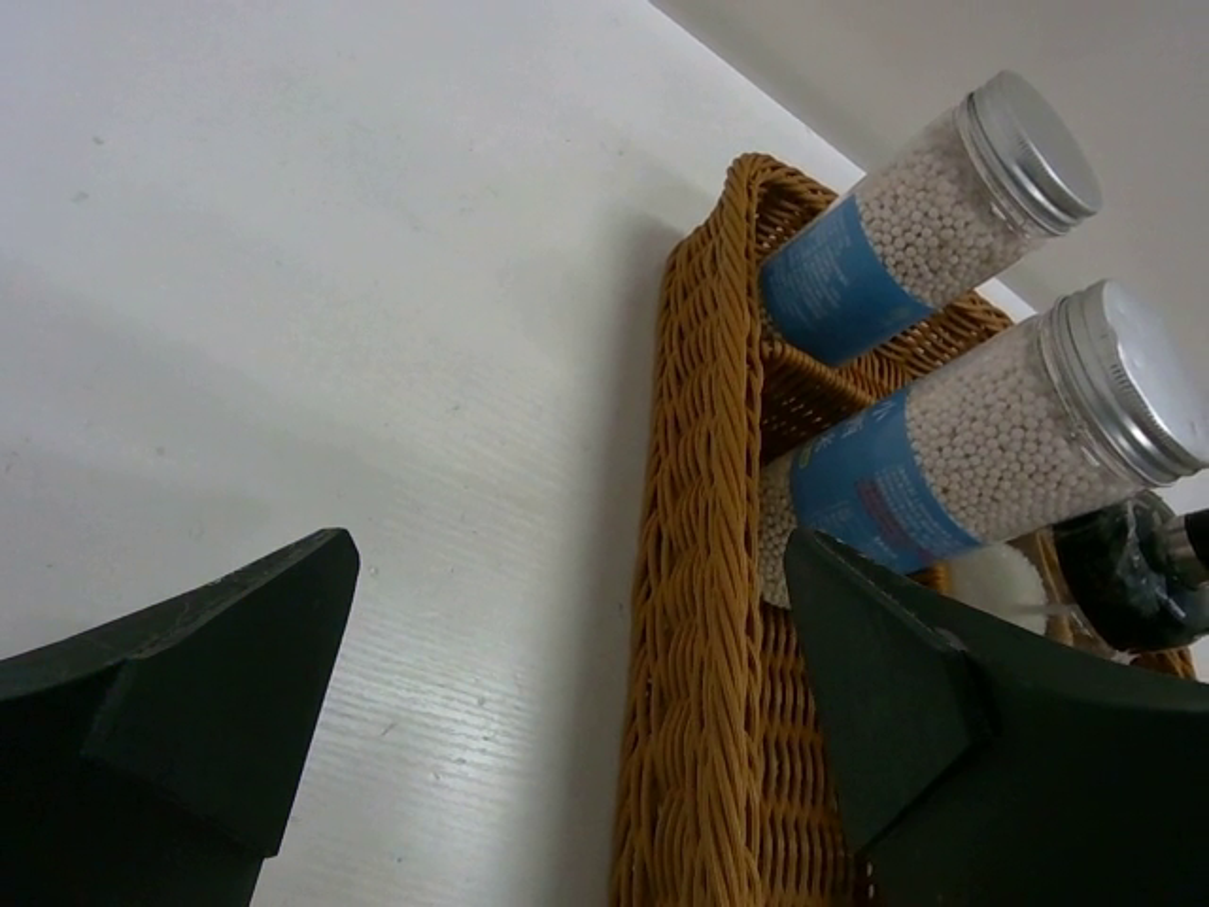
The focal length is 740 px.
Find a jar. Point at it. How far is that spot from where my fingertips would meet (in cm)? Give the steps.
Where the fingertips would meet: at (567, 546), depth ≈ 14.9 cm
Jar: at (992, 180), depth ≈ 23.5 cm
Forward = object depth - fingertip depth = 23.5 - 14.9 = 8.6 cm
Right of the fingertips ≈ 13.4 cm
Down from the fingertips ≈ -10.8 cm
Straight-line distance = sqrt(forward^2 + right^2 + down^2) = sqrt(8.6^2 + 13.4^2 + (-10.8)^2) = 19.2 cm
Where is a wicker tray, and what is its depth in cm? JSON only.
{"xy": [728, 821], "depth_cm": 17.9}
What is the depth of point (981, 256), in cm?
25.3
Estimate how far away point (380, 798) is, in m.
0.196
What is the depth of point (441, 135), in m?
0.318
